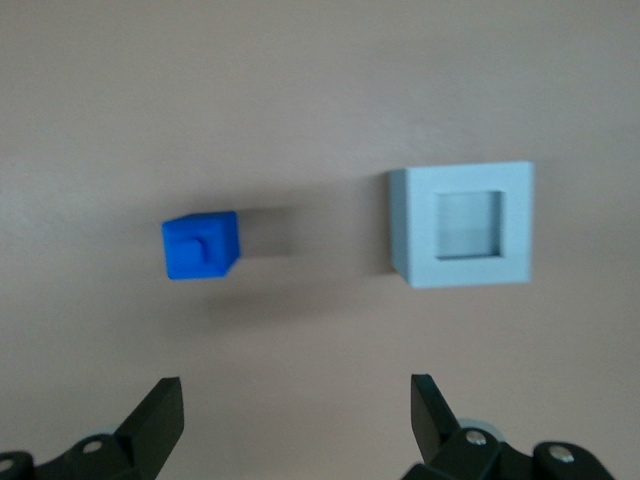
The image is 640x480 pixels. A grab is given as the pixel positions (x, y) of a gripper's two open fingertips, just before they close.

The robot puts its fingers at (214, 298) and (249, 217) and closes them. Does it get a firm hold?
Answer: No

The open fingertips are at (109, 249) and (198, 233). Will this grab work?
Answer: No

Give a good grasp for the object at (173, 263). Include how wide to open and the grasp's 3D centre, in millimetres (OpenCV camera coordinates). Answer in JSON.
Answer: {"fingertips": [[201, 293], [208, 195]], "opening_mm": 83, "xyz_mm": [-99, 4, 319]}

